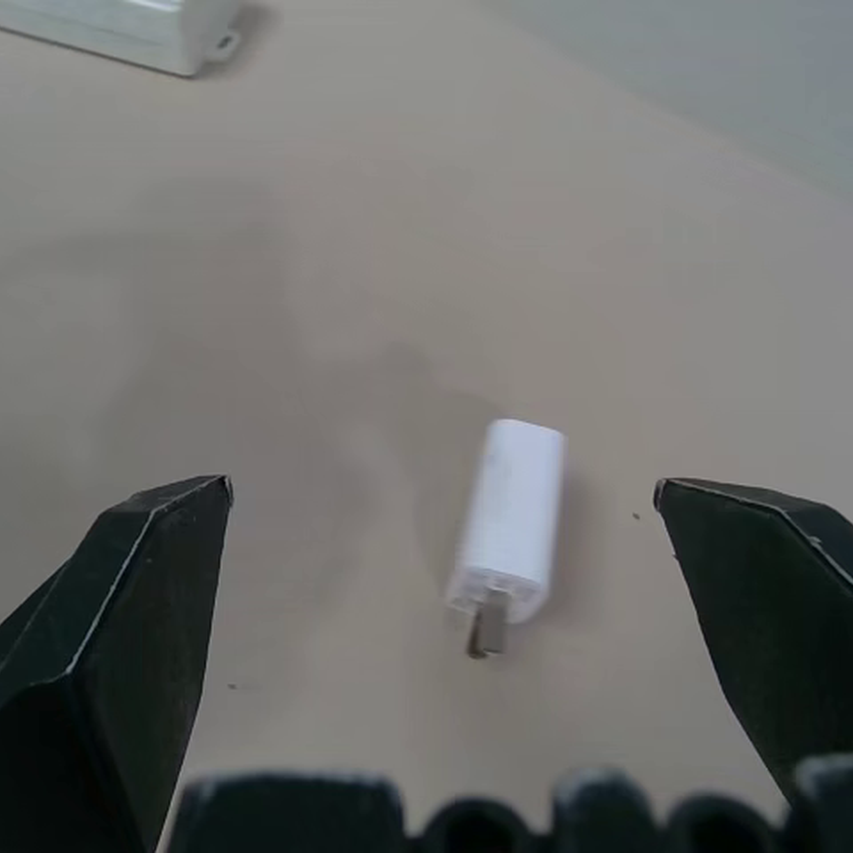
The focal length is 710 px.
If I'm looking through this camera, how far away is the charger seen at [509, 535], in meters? Roughly 0.173 meters.
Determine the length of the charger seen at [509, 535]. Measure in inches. Roughly 2.4 inches.
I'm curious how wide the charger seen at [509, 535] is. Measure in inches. Roughly 0.9 inches.
